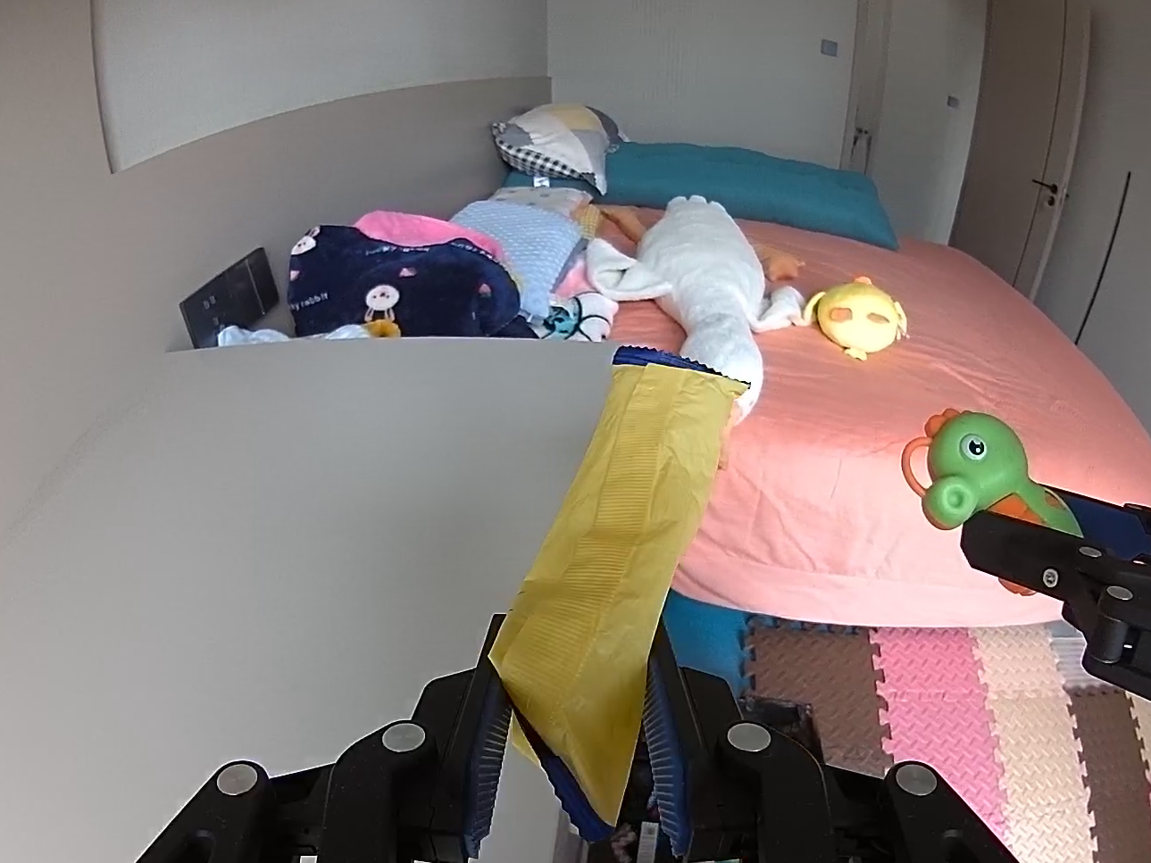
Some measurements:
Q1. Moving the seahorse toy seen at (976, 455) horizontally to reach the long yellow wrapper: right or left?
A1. Left.

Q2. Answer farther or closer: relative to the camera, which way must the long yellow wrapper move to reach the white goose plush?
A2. Farther.

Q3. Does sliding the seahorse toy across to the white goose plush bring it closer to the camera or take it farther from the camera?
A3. Farther.

